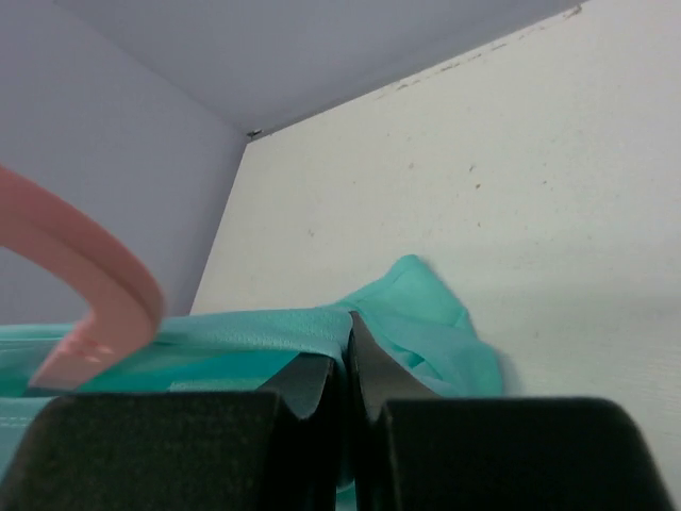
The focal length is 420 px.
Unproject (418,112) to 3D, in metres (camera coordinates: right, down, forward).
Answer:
(0.094, -0.203, 0.566)

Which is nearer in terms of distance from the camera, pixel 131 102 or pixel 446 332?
pixel 446 332

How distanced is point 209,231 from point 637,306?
2.554 feet

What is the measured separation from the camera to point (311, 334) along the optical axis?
0.123 m

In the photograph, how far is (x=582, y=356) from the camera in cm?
32.5

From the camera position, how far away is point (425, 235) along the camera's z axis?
478mm

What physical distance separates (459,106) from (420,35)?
0.476 feet

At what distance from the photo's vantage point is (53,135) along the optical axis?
0.692 m

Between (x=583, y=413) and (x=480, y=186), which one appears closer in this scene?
(x=583, y=413)

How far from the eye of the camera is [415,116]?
567mm

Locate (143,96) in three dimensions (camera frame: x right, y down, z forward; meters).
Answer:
(-0.398, -0.320, 0.800)

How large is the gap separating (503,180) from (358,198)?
211 millimetres

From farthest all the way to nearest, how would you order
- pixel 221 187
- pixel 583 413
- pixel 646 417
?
pixel 221 187 → pixel 646 417 → pixel 583 413

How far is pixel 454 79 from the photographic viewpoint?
0.541 m

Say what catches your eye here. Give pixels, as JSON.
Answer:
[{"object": "hanger", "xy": [101, 299]}]

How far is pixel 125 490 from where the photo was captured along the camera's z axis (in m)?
0.029

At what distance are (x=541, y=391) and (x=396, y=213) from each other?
0.267m

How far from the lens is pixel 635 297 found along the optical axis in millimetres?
315
